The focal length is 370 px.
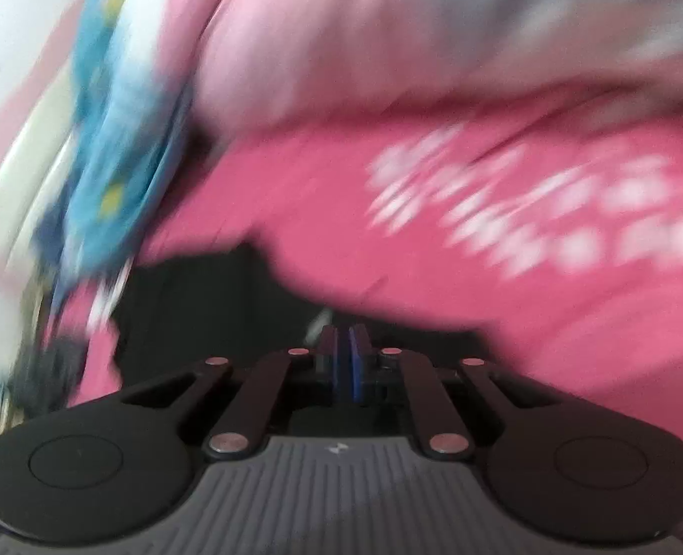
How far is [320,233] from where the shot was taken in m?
0.241

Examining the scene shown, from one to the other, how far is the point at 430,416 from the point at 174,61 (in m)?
0.360

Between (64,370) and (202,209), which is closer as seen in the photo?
(202,209)

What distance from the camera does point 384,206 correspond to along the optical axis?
21.1cm

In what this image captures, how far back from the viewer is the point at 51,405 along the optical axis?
0.484 metres

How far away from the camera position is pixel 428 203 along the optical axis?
7.56 inches

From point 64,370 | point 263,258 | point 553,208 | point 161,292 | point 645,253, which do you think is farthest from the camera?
point 64,370

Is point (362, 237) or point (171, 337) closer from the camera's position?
point (362, 237)

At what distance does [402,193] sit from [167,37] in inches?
10.58

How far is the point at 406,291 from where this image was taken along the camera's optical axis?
18.7cm

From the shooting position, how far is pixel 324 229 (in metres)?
0.239

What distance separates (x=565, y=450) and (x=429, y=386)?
0.113ft

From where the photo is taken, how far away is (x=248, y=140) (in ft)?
1.160

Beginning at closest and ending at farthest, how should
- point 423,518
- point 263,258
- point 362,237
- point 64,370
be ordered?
point 423,518 → point 362,237 → point 263,258 → point 64,370

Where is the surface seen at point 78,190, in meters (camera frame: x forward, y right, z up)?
(0.471, -0.421, 0.129)

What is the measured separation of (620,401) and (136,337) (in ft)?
1.428

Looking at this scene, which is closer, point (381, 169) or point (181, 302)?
point (381, 169)

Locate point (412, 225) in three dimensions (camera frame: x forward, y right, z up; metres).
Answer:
(0.195, 0.039, 0.028)

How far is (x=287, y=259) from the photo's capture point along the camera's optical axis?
0.253 meters

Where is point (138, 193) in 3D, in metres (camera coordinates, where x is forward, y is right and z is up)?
(0.407, -0.256, 0.102)

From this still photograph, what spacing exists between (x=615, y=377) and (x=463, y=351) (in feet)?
0.227

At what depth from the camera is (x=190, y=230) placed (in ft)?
1.238

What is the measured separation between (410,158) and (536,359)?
0.133m
